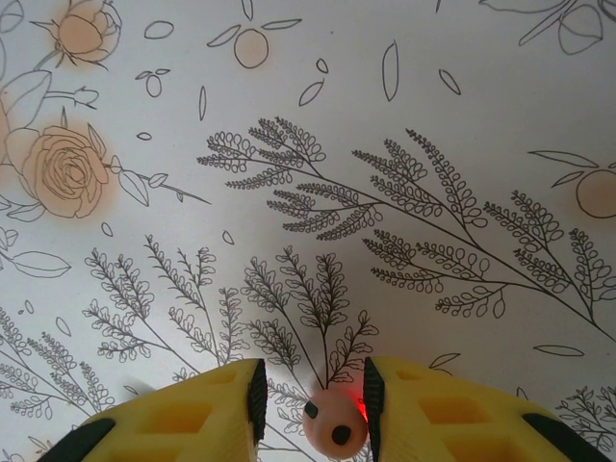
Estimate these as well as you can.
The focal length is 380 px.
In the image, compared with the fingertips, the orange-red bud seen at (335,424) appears lower.
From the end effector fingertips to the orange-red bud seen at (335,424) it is 0.014 m.
